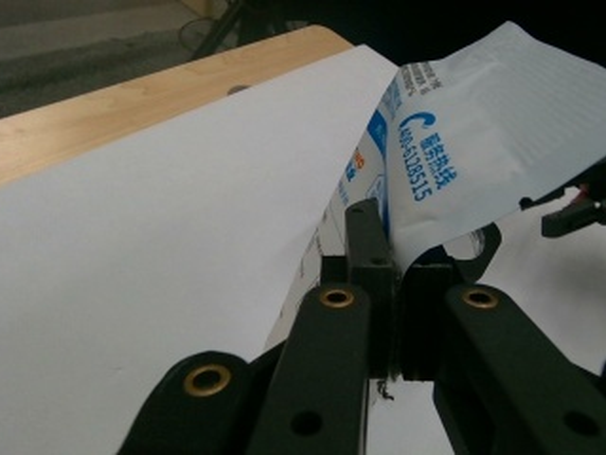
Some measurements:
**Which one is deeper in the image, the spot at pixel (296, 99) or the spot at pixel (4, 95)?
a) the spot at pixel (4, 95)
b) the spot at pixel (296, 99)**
a

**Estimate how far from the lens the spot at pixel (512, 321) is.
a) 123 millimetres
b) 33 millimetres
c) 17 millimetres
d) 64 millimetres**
d

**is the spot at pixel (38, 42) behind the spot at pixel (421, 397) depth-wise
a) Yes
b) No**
a

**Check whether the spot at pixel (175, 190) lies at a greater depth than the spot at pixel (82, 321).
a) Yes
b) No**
a

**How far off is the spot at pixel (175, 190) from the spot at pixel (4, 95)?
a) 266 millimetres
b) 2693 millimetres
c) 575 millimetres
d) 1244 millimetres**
d

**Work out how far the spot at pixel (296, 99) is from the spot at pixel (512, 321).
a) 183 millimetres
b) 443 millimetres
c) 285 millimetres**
b

